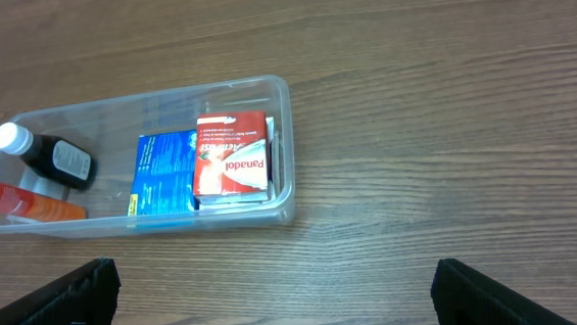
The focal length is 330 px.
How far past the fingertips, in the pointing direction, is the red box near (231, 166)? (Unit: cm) 21.5 cm.
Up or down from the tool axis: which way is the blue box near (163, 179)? Down.
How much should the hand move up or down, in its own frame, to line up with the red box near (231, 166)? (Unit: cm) 7.1 cm down.
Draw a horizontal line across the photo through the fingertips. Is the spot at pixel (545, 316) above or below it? Below.
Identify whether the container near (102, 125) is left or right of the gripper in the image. Left.
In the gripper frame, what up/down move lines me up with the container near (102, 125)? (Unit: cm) 5.7 cm down.
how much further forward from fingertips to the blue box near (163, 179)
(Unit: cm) 25.1 cm.
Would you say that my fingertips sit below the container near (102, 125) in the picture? Yes.
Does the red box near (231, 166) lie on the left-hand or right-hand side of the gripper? Left.
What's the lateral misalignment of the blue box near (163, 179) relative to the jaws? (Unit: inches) 4.7 in left.
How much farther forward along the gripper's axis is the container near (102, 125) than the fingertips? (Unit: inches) 11.6 in.
